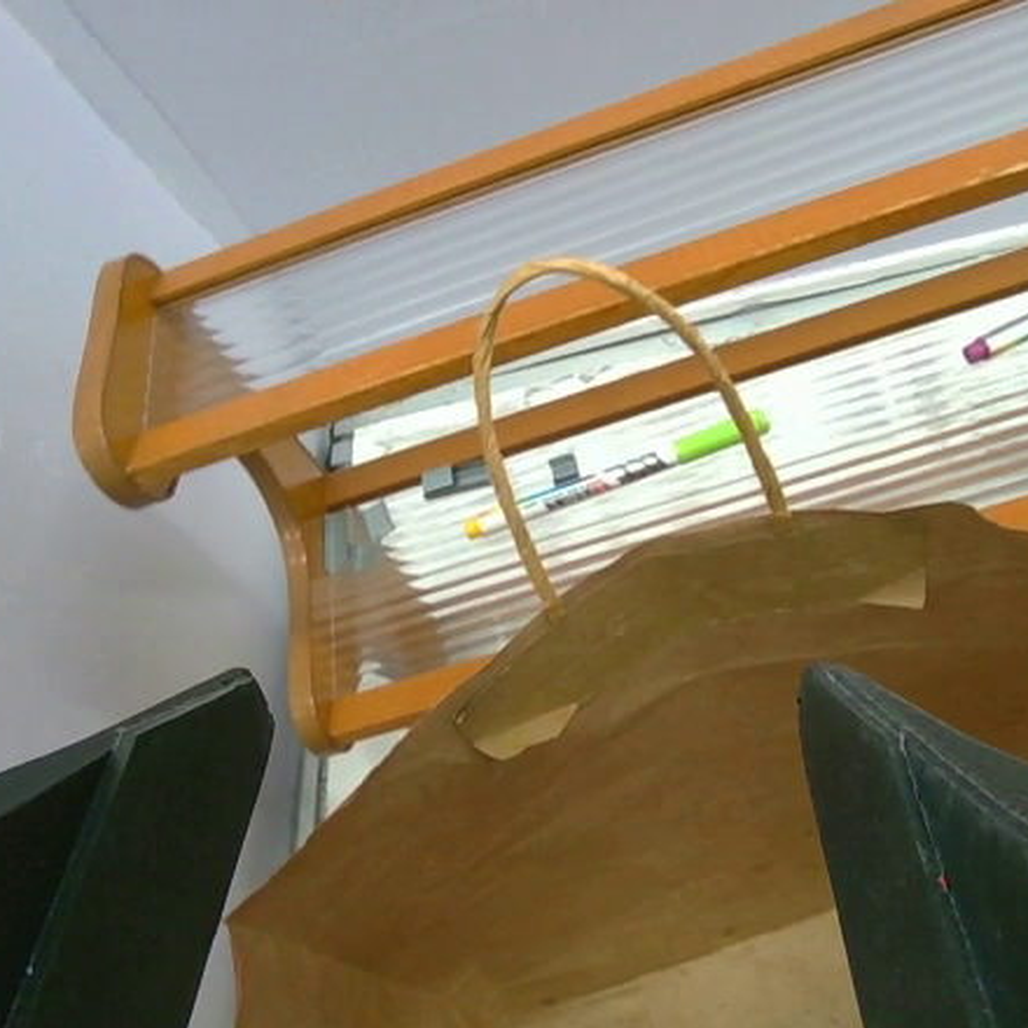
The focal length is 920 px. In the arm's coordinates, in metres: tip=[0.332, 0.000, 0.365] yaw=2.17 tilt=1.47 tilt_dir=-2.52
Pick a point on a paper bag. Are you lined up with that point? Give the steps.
Paper bag: at (559, 917)
Where the gripper would land if lowered vertically: (756, 1009)
Error right in the image ≈ -0.073 m
Error up in the image ≈ 0.030 m
Image right, in the arm's axes = (cos(yaw), sin(yaw)) = (cos(2.17), sin(2.17)) = (-0.564, 0.826)
Image up, in the arm's axes = (-sin(yaw), cos(yaw)) = (-0.826, -0.564)
Move = error right × image right + error up × image up = -0.073 × (-0.564, 0.826) + 0.030 × (-0.826, -0.564) = (0.016, -0.077) m
New position = tip + move = (0.332, 0.000) + (0.016, -0.077) = (0.348, -0.077) m
Length of the move = √(0.016² + (-0.077)²) = 0.079 m
Lined up (within 0.02 m)? 0.079 ≥ 0.02, so no
